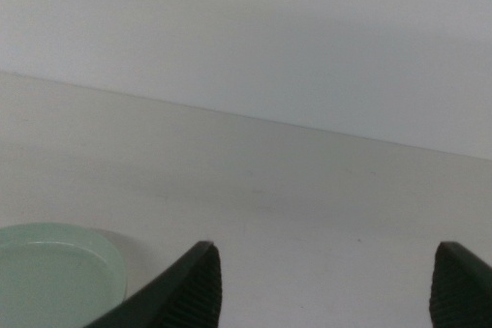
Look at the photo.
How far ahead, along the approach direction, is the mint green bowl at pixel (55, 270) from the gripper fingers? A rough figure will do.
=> Approx. 10 in.
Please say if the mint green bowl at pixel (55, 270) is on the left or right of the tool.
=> Hmm, left.
